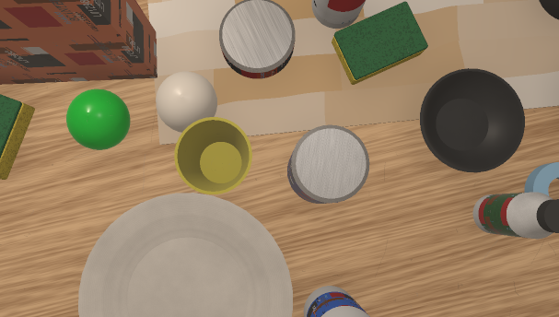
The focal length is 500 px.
- Which one is deeper in the image, the spot at pixel (336, 15) or the bottle at (524, 215)?
(A) the bottle at (524, 215)
(B) the spot at pixel (336, 15)
- B
- Guess how far the cup at (213, 156) is from the lens.
(A) 2.265 m
(B) 0.906 m
(C) 1.432 m
(D) 0.573 m
- D
- Give the 3D distance separating the ball at (185, 99) and the spot at pixel (336, 15).
(A) 0.190 m
(B) 0.405 m
- A
- distance from the cup at (213, 156) to the bottle at (524, 215)?
(A) 0.170 m
(B) 0.327 m
- B
- Tell me: the spot at pixel (513, 69) or the ball at (185, 99), which is nearer the camera?
(A) the ball at (185, 99)
(B) the spot at pixel (513, 69)
- A
- If I'm looking through this camera, how far away is the spot at pixel (179, 129)?
(A) 0.533 m
(B) 0.307 m
(C) 0.926 m
(D) 1.606 m
- A
